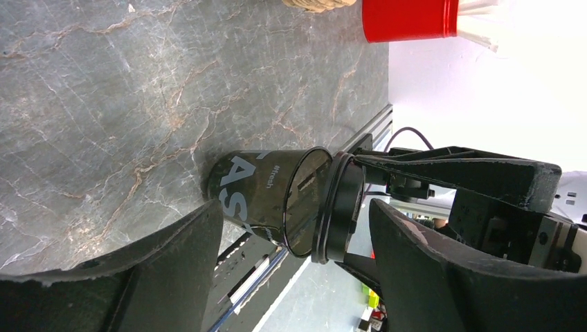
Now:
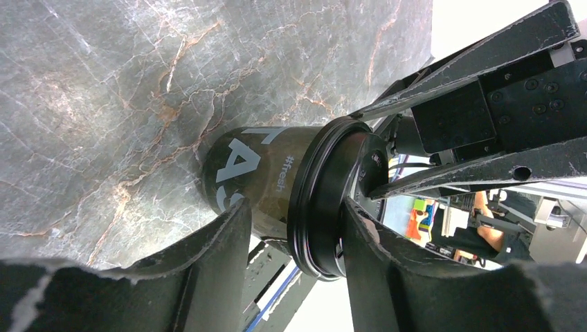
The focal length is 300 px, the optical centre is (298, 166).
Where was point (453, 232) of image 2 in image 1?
hidden
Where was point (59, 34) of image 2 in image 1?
[113, 58]
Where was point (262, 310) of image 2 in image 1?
[234, 304]
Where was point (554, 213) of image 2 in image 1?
hidden
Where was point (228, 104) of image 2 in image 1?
[219, 121]
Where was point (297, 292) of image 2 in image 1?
[265, 293]
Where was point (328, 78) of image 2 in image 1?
[298, 110]
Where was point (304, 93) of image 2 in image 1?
[279, 120]
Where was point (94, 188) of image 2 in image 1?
[118, 169]
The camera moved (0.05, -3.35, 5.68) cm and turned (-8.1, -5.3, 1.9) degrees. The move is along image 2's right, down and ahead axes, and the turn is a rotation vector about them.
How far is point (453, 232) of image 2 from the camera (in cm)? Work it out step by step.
Match in image 1: hidden, so can't triangulate
Depth by eye ≈ 140.5 cm
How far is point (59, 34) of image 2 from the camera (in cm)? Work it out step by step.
Match in image 1: (113, 58)
Lens distortion: small
Without the rotation = (113, 58) rotated by (8.1, 5.3, -1.9) degrees = (136, 20)
Shift in x = 136 - 59 = 77 px
Pixels from centre = 136 - 298 = -162 px
Depth = (focal length * move right - pixels from centre * move ahead) / shift = (300 * 0.05 - (-162) * 5.68) / 77 = (15 - (-920.16)) / 77 = 935.16 / 77 = 12.1 cm
